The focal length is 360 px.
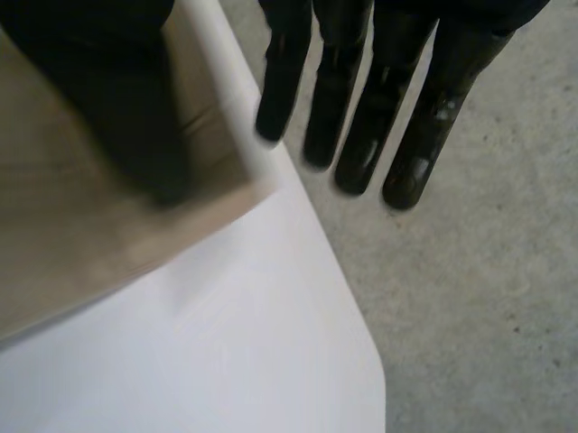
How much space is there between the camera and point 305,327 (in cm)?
35.0

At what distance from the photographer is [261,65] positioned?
54.1cm

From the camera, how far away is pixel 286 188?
503mm

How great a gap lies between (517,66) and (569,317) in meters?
0.360

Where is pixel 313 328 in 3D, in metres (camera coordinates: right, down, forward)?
(0.029, 0.120, 0.368)

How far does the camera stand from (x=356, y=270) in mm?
574

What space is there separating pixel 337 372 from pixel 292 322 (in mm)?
103

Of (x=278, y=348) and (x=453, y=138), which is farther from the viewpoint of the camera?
(x=453, y=138)

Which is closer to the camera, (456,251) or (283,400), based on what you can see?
(283,400)

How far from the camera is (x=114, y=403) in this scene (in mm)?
143

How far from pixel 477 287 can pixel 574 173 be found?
0.200m

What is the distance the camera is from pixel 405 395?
60.0cm

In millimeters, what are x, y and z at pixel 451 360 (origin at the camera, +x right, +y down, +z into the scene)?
(265, 235, 565)

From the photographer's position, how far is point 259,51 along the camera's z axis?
53.6 cm

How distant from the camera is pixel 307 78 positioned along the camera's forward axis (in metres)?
0.527

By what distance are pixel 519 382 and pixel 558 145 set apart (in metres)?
0.361

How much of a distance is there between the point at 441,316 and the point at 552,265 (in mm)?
169

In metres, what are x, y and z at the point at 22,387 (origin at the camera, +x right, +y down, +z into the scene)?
(-0.088, 0.058, 0.118)

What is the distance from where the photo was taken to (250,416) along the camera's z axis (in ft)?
0.714

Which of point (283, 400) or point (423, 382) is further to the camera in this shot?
point (423, 382)

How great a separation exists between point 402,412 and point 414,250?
0.296m
